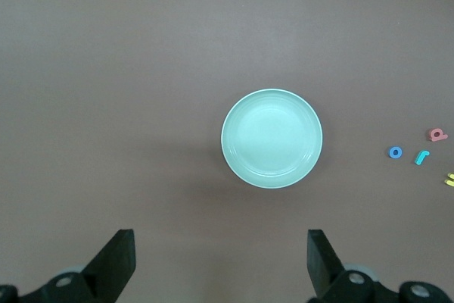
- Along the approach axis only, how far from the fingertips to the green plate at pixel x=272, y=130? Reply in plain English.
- Roughly 42.9 cm.
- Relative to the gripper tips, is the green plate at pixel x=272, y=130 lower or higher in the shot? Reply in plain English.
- In the shot, the green plate at pixel x=272, y=130 appears higher than the gripper tips.
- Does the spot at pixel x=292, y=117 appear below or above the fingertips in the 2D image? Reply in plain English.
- In the 2D image, the spot at pixel x=292, y=117 is above the fingertips.
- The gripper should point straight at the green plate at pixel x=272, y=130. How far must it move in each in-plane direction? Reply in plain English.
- Move 7.4 cm right and 1.2 cm up.
